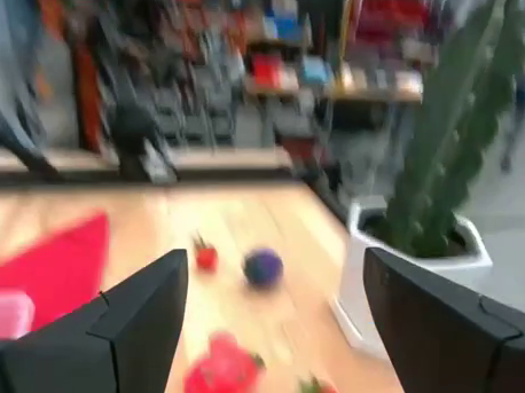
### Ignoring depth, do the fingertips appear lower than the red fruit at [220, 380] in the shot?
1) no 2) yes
1

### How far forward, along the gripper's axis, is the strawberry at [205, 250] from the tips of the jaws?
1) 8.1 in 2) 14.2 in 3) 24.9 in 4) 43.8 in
2

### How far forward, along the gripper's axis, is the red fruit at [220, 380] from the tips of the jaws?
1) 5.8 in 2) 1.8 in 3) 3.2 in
1

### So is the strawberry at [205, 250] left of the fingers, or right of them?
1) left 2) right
1

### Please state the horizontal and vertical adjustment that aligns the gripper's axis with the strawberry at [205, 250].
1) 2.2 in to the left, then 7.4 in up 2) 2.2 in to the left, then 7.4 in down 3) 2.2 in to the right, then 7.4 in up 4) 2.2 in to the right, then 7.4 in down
2

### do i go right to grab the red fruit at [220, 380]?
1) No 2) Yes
1

